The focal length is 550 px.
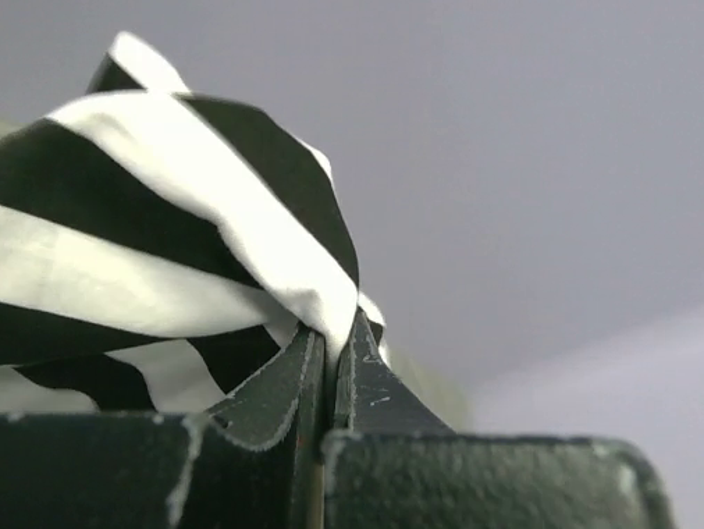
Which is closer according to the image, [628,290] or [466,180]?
[466,180]

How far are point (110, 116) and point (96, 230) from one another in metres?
0.029

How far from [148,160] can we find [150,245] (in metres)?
0.024

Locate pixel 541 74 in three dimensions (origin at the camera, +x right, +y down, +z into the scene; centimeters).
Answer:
(19.7, -19.7, 55.7)

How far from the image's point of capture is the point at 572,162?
63.9 cm

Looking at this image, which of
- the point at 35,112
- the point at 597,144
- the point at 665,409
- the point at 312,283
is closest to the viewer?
the point at 312,283

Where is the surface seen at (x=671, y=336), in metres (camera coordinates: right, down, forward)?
(0.533, 0.119, 0.892)

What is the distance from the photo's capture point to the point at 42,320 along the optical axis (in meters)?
0.129

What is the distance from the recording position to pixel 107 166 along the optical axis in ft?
0.383

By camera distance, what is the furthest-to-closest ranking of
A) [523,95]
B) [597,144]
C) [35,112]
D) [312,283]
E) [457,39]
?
[35,112] > [597,144] > [523,95] > [457,39] > [312,283]

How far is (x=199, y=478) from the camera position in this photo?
0.038m

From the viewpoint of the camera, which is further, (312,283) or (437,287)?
(437,287)

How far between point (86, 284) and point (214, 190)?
0.134 feet

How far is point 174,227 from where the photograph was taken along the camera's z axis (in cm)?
12.6

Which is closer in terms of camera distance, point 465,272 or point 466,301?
point 465,272

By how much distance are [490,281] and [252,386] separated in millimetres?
769

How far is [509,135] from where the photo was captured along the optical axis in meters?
0.620

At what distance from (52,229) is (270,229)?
5.0 cm

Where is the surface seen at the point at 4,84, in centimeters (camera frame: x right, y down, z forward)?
(-40.4, -21.0, 63.2)

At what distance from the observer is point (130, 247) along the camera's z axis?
12.9cm

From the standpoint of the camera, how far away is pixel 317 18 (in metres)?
0.538

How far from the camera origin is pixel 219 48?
1.880 ft
